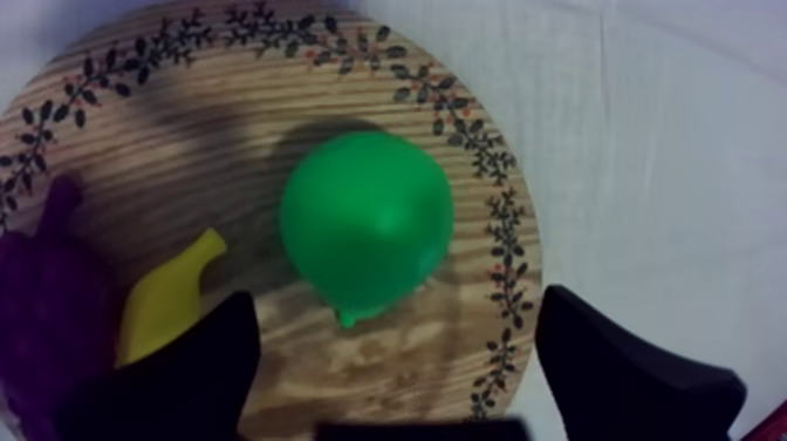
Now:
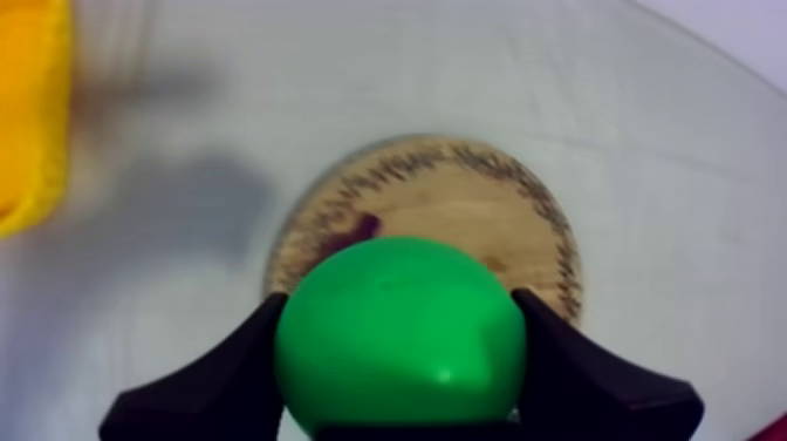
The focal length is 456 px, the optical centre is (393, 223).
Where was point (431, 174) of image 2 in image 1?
[188, 74]
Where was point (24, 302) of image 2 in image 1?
out of view
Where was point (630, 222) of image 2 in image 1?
[630, 152]
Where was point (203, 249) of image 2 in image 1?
out of view
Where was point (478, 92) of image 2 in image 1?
out of view
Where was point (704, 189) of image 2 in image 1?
[740, 105]
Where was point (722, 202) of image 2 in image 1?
[761, 126]
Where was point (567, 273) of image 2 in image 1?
[503, 255]
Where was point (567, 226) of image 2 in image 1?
[504, 165]
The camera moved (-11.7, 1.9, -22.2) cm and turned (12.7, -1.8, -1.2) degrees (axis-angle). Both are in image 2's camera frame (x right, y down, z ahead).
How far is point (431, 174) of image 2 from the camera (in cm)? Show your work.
In image 1: (188, 74)
Lens distortion: too large to triangulate
Estimated depth ~ 41.0 cm
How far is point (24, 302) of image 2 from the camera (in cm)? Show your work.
In image 1: out of view, so can't triangulate
Estimated depth ~ 31.3 cm
